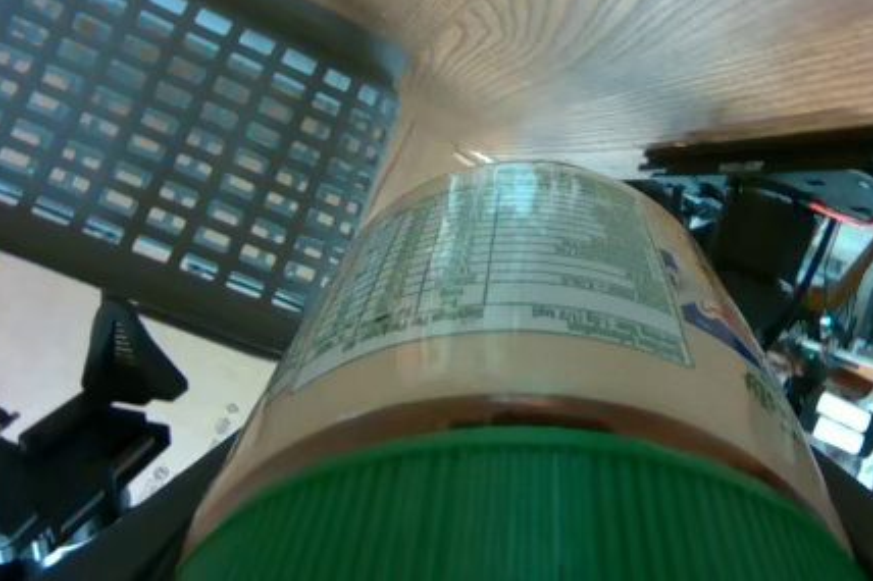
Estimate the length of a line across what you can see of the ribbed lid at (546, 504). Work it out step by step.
True size ≈ 5.3 cm
Endpoints: (245, 504), (792, 504)
Size in the image = 792 - 245 = 547 px
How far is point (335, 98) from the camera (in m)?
0.56
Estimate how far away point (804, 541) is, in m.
0.06
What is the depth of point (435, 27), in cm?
48.4
